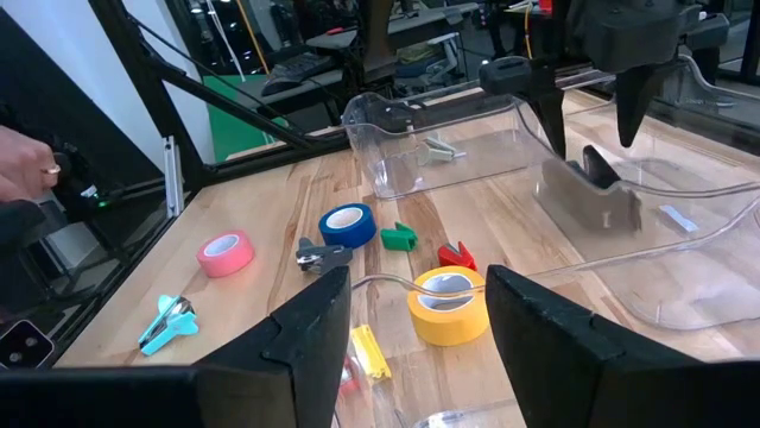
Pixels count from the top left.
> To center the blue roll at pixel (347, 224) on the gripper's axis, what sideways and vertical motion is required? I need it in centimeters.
In the gripper's own frame, pointing the fingers straight at the blue roll at pixel (347, 224) calls for a shift of 5.7 centimeters left and 10.6 centimeters down.
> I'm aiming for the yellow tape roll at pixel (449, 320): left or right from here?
Confirmed: right.
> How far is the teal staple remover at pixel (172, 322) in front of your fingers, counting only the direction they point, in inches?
It's 8.0 inches.
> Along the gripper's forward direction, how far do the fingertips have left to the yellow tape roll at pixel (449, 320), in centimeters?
12.8 centimeters.
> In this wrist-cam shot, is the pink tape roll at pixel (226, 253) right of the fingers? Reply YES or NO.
NO
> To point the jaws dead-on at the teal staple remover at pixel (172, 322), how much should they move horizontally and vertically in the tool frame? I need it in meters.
The gripper should go 0.212 meters left and 0.163 meters down.
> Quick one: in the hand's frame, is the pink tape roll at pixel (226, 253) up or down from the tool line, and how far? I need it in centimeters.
The up/down move of the end effector in its own frame that lines it up with the pink tape roll at pixel (226, 253) is 13.5 centimeters down.
